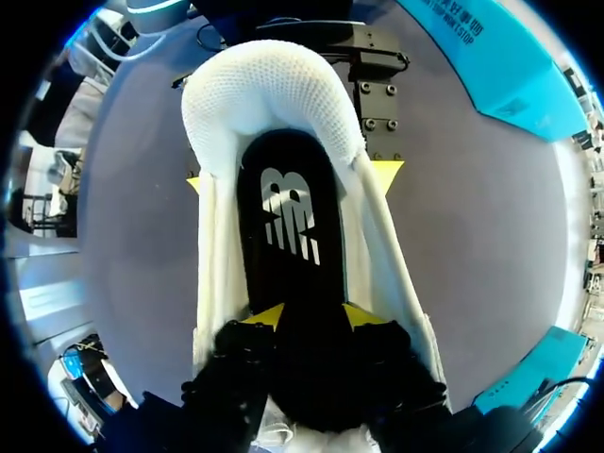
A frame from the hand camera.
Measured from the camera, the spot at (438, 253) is 5.8 inches away.
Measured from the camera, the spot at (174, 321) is 5.9 inches away.
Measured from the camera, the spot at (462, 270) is 5.8 inches away.
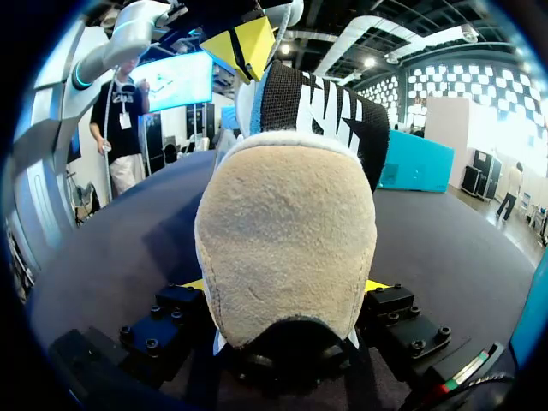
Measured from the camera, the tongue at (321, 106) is 2.6 inches away.
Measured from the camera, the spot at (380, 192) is 14.1 inches away.
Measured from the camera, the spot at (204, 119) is 153.9 inches away.
